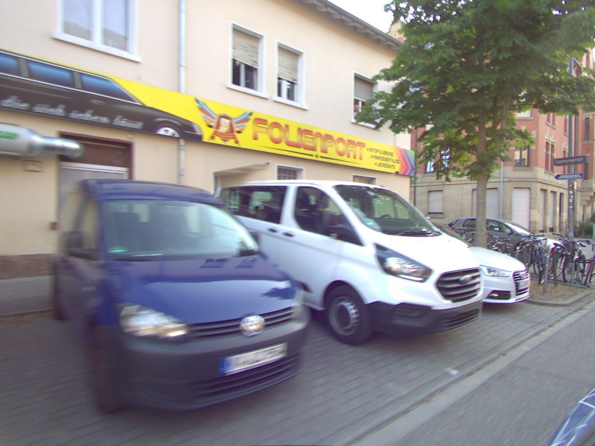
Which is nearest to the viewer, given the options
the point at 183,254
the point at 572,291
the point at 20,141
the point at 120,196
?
the point at 183,254

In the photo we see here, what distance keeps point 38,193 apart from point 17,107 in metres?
1.53

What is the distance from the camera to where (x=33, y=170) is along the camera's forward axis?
6.93m

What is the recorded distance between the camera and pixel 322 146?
11723mm

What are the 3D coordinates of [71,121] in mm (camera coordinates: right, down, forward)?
(-4517, -1964, 7337)

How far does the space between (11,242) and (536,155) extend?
103 ft

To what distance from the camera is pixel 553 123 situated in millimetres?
29040

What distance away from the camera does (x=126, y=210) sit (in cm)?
506

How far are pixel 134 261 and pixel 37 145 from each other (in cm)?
524

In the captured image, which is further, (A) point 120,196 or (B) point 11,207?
(B) point 11,207

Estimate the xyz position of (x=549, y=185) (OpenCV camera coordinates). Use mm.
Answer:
(19630, -2837, 28893)

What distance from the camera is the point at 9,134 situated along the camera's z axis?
6.26m

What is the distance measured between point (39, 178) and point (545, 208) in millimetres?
32938

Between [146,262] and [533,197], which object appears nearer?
[146,262]

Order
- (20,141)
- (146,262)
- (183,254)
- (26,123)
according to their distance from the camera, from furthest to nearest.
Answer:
(26,123) > (20,141) > (183,254) > (146,262)

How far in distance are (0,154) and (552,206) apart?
34.3 metres

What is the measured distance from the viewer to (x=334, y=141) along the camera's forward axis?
39.7 feet

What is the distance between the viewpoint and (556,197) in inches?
1214

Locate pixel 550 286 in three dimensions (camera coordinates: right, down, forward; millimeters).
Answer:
(5292, 1285, 7775)

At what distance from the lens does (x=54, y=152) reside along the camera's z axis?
6980mm

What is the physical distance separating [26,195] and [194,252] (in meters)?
5.47

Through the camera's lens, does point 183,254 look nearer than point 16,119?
Yes

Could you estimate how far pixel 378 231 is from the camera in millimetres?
4309
